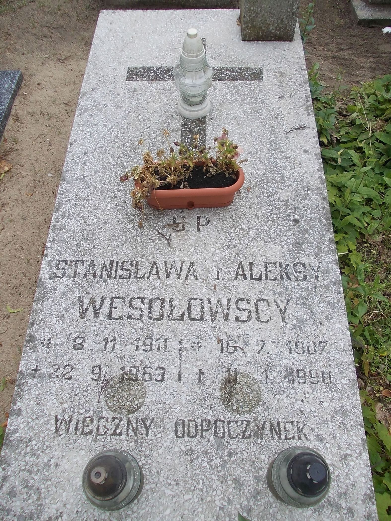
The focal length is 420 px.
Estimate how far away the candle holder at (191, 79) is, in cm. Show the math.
Edges: (193, 28), (193, 119)
Actual span ≈ 29.3 cm
Span in the image = 119 - 28 = 91 px
Distance = focal length * actual span / span in the image = 420 * 29.3 / 91 = 135.2 cm
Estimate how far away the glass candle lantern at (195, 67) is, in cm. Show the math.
Edges: (193, 28), (193, 119)
Actual span ≈ 29.3 cm
Span in the image = 119 - 28 = 91 px
Distance = focal length * actual span / span in the image = 420 * 29.3 / 91 = 135.2 cm
